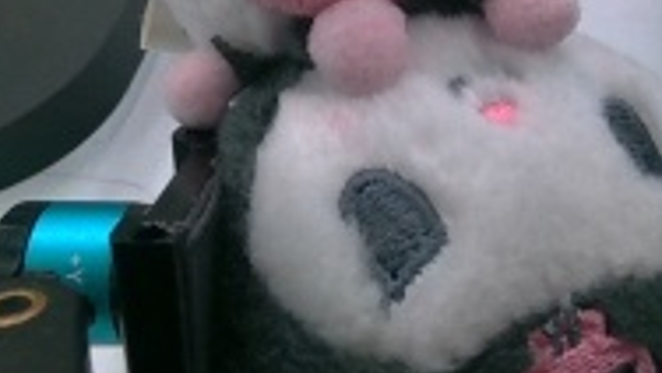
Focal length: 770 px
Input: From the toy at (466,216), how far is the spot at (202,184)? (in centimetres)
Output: 2.9
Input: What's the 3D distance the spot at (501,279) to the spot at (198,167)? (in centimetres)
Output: 3.6
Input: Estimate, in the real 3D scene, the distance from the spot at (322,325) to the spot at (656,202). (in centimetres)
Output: 3.0
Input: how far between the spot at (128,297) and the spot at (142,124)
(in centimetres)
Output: 25.0
